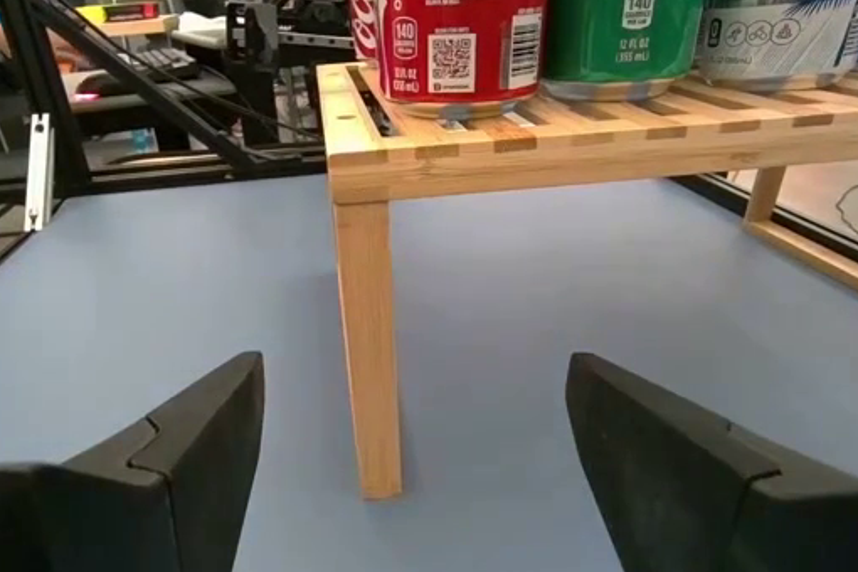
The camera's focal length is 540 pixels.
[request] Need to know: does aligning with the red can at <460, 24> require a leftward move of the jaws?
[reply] no
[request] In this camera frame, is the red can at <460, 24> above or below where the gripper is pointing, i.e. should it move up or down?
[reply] Shift up.
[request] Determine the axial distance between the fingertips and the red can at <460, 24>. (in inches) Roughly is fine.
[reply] Estimated 4 in.
